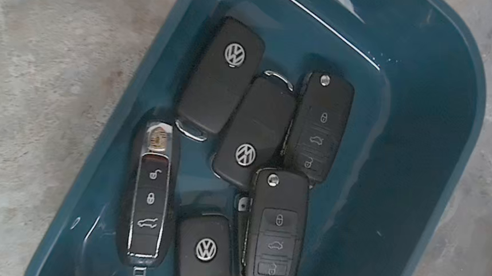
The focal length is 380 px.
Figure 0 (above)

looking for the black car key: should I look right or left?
right
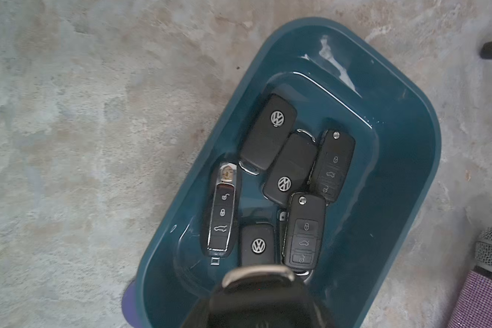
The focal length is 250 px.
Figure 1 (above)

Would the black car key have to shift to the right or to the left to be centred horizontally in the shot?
left
